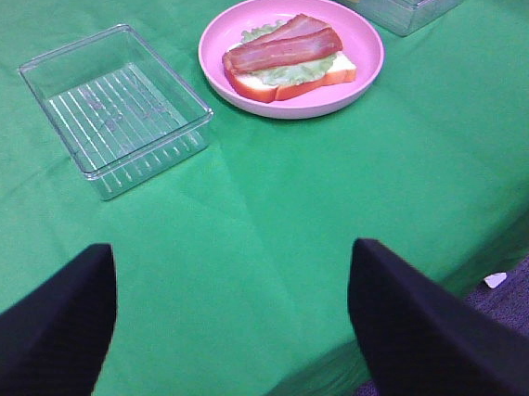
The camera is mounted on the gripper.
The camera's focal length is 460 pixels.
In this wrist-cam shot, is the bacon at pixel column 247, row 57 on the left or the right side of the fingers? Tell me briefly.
Hmm, right.
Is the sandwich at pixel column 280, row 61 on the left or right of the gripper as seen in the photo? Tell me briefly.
That's right.
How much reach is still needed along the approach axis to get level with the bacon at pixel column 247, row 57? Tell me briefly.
Something like 42 cm.
